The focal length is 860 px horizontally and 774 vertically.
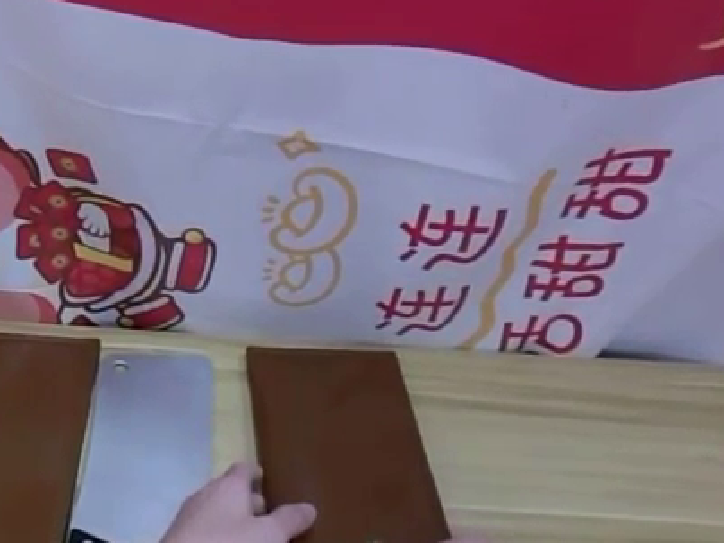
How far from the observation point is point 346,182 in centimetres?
58.2

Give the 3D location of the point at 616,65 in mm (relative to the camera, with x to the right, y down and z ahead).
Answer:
(147, -136, 548)

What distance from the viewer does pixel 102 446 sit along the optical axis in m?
0.58

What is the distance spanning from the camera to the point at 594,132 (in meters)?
0.58

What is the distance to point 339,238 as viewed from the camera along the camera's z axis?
61.7 centimetres

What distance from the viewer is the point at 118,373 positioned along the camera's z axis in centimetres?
63.6

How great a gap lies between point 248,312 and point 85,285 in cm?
13.3

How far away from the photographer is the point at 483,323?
709 mm

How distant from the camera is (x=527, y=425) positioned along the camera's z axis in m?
0.67

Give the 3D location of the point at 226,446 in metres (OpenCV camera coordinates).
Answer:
(-0.096, 0.138, 0.605)

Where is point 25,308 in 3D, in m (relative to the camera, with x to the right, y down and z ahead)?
(-0.267, 0.034, 0.653)

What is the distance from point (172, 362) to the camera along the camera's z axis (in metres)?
0.65

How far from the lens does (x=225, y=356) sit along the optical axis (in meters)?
0.67
